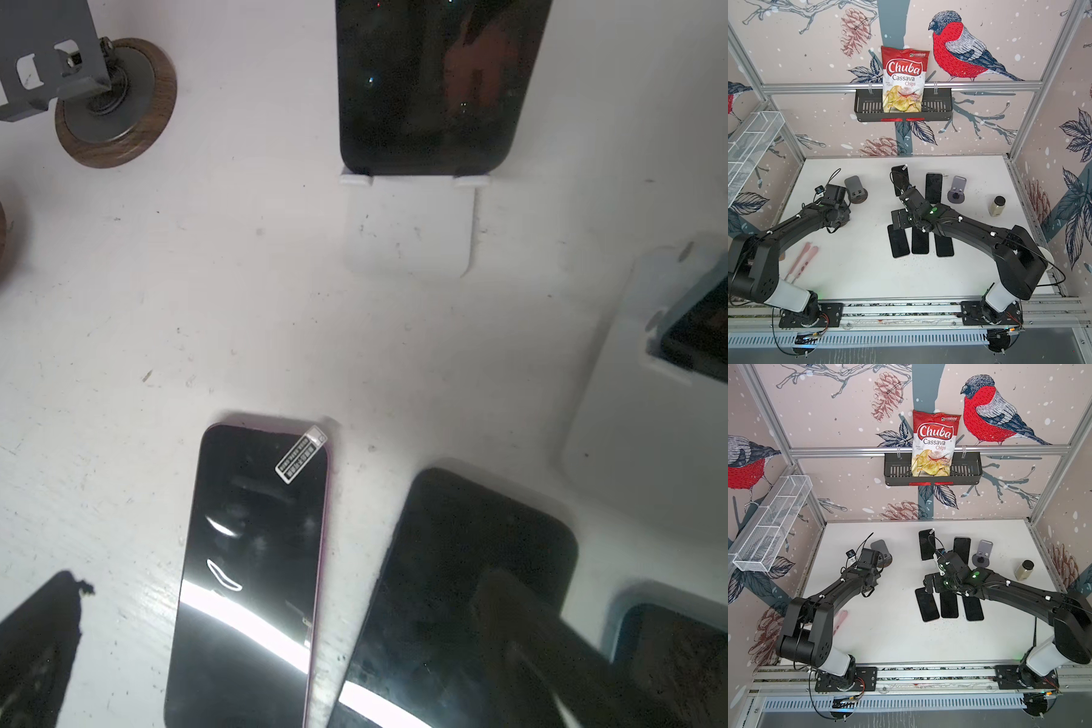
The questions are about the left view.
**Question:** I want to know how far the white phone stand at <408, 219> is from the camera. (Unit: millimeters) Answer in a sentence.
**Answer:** From where the picture was taken, the white phone stand at <408, 219> is about 230mm away.

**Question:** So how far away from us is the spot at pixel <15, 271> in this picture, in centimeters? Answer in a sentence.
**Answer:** The camera sees the spot at pixel <15, 271> at a depth of 24.2cm.

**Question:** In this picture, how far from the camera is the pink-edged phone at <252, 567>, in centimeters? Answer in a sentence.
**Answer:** Seen from the camera, the pink-edged phone at <252, 567> lies at a depth of 20.1cm.

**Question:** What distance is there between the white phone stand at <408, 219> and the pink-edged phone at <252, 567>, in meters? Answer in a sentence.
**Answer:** From the white phone stand at <408, 219> to the pink-edged phone at <252, 567> it is 0.189m.

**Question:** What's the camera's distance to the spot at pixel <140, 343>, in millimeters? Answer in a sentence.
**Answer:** In this image, the depth of the spot at pixel <140, 343> is roughly 230mm.

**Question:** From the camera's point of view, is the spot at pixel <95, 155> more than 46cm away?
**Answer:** No.

